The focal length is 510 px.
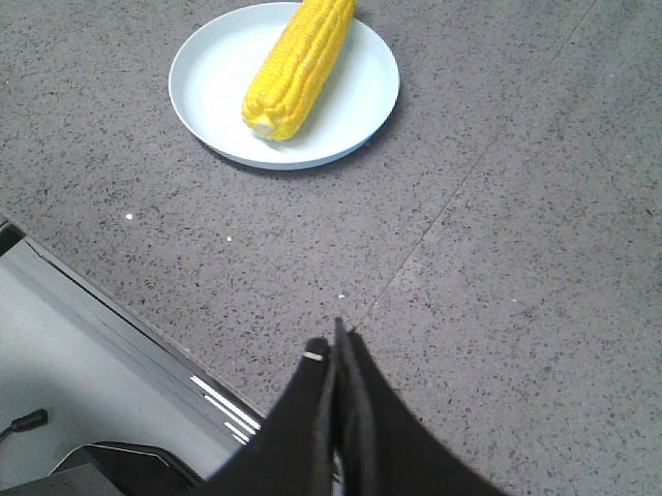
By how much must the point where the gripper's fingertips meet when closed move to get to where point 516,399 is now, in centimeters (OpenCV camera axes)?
(10.8, 6.4, 18.6)

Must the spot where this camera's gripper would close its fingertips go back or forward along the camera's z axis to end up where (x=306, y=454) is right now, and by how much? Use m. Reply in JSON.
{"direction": "back", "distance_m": 0.046}

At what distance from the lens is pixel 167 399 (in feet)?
3.74

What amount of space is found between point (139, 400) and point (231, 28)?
94.1 centimetres

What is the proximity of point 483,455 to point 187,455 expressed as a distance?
3.102 ft

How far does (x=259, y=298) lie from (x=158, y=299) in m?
0.06

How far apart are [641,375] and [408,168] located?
0.664 ft

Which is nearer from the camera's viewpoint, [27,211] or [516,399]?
[516,399]

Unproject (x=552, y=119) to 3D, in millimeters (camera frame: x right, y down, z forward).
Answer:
(183, -95, 417)

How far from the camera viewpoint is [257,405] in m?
0.30

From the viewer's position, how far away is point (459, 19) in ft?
1.57

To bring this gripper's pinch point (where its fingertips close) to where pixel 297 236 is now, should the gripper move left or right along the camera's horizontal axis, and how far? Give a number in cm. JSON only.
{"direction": "left", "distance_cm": 2.4}

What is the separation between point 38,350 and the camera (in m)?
1.19

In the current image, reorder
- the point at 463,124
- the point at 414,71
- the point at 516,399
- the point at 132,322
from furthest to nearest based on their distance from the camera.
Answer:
1. the point at 414,71
2. the point at 463,124
3. the point at 132,322
4. the point at 516,399

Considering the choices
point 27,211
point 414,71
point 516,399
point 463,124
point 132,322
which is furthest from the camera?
point 414,71

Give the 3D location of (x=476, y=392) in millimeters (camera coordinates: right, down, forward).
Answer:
(88, 93, 304)

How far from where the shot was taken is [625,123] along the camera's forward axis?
0.42 m

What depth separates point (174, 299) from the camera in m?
0.33

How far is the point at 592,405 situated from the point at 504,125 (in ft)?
0.72

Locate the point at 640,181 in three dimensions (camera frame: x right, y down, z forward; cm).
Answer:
(23.5, -4.1, 38.6)

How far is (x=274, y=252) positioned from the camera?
1.144ft

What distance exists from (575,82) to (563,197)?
0.418 feet

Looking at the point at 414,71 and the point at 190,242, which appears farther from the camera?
the point at 414,71

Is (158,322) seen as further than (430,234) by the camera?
No

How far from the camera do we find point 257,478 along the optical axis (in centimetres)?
6.4

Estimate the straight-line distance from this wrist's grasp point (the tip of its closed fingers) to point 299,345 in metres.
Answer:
0.20

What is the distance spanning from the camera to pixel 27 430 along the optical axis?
1108mm
